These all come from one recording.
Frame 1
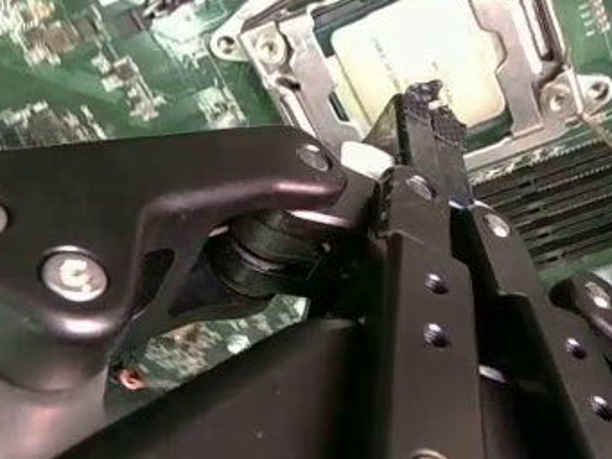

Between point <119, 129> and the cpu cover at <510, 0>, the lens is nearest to the cpu cover at <510, 0>.
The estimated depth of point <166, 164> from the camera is 3.8 inches.
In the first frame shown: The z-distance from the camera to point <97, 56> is 8.3 inches.
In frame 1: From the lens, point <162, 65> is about 8.3 inches away.
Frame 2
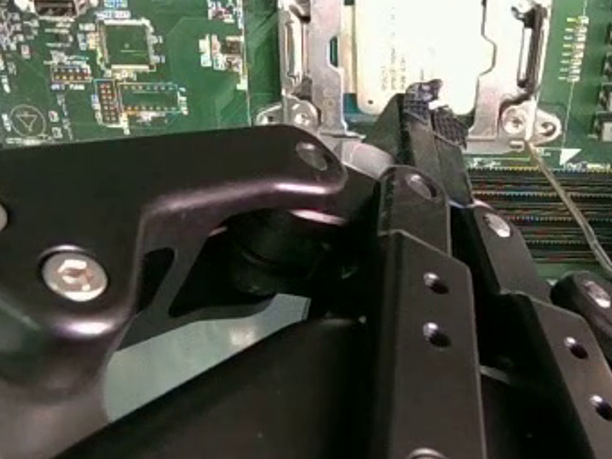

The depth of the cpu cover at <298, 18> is 8.5 inches.
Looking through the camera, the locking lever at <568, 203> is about 9.6 inches away.
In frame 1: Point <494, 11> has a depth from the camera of 7.2 inches.
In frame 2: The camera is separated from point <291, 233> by 4.4 inches.
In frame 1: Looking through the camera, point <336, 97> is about 8.0 inches away.
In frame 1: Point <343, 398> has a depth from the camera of 3.2 inches.
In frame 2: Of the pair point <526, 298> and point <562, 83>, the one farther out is point <562, 83>.
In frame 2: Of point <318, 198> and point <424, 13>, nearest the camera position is point <318, 198>.
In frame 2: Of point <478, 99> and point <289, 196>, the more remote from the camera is point <478, 99>.
